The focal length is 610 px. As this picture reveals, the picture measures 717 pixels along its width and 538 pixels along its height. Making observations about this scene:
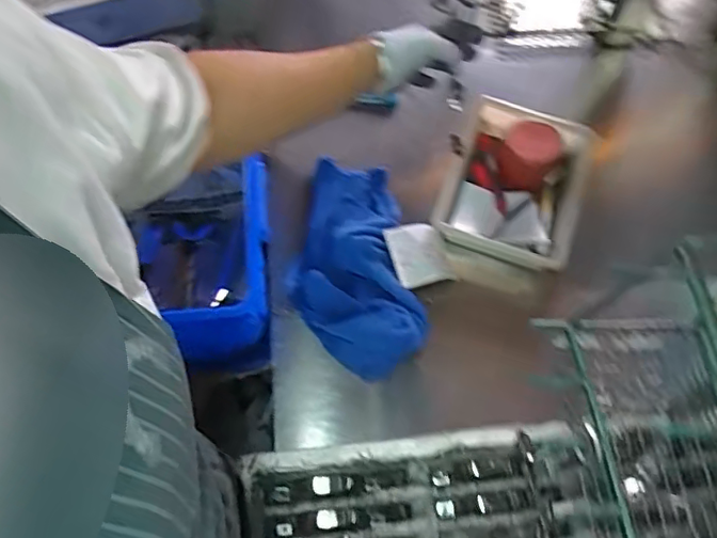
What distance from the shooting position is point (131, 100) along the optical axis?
347 millimetres

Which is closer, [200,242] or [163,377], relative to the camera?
[163,377]

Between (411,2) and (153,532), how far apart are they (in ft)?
3.311

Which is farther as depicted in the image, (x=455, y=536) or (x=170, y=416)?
(x=455, y=536)

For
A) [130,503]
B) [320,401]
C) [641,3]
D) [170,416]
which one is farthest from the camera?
[641,3]

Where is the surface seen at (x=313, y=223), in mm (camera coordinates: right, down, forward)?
(-62, -62, 828)

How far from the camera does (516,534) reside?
0.651 metres

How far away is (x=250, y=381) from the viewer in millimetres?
1122

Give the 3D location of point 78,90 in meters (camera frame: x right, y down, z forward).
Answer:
(-0.141, -0.090, 0.306)

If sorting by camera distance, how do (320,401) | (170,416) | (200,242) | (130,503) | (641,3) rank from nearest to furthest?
1. (130,503)
2. (170,416)
3. (320,401)
4. (200,242)
5. (641,3)

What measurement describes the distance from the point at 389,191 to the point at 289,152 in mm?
164

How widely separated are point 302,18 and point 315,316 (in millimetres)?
761

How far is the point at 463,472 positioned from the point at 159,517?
17.66 inches

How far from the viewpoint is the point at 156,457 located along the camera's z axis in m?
0.290

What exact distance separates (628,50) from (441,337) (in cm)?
60.8

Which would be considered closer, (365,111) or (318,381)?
(318,381)

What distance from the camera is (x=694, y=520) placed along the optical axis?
0.634 meters

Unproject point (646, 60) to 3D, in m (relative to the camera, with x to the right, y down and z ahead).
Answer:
(0.488, -0.354, 1.033)

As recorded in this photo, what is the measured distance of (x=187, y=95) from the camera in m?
0.411

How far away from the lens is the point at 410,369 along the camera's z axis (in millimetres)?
781

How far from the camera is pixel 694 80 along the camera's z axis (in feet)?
3.287

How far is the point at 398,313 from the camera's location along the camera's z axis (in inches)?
29.48

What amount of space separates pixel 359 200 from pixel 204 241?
0.247m
